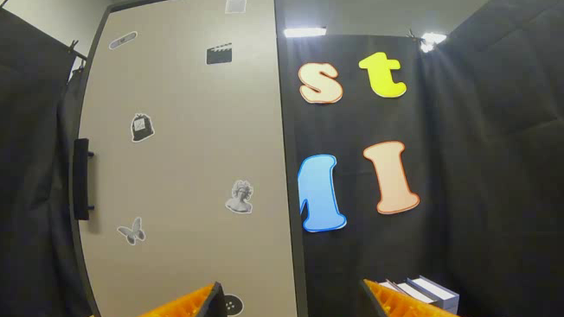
From the camera, how far is the handle at (81,179)? Reply in plain English.
The range from the camera to the handle at (81,179) is 353 millimetres.
I'd like the distance from the camera to the cabinet door at (188,181). Reply in plain English.
In camera coordinates, the cabinet door at (188,181) has a depth of 393 millimetres.
depth from camera for the spot at (202,294)
Reply in plain English.
The range from the camera to the spot at (202,294) is 133 millimetres.
Estimate the camera's range to the spot at (325,303). Reply in plain English.
The spot at (325,303) lies at roughly 1031 millimetres from the camera.
farther from camera: the spot at (521,159) or the spot at (196,23)? Reply in plain English.
Given the spot at (521,159) and the spot at (196,23), the farther one from the lens is the spot at (521,159).
Check whether the distance from the camera to the spot at (265,185) exceeds 600 millimetres. Write 1 for yes and 0 for no.
0
